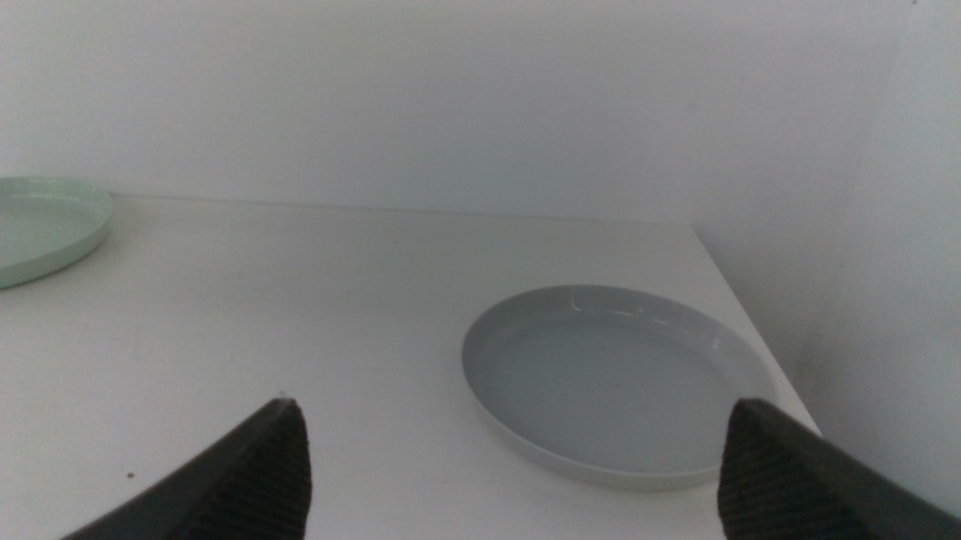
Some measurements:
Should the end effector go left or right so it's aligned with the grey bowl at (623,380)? right
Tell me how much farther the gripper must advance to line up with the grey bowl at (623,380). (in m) 0.27
